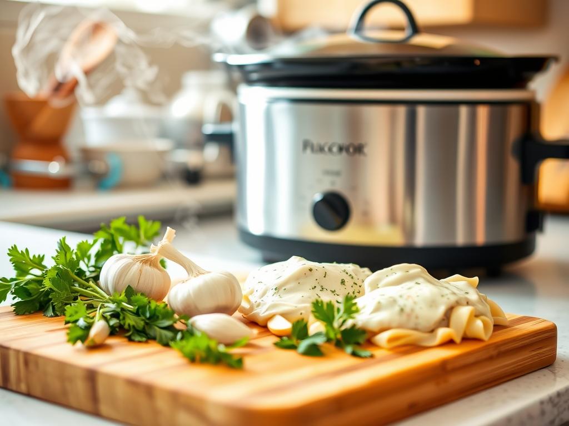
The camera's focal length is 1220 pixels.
Q1. Looking at the wooden spoon @ (x=71, y=56), how wide is it?
A1. About 0.05 metres.

Q2. What's the biggest dimension of the white ceramic bowl @ (x=131, y=161)?
A2. About 0.14 metres.

Q3. Work out how far the white ceramic bowl @ (x=131, y=161) is from the camera's viewpoint.
A3. About 2.15 metres.

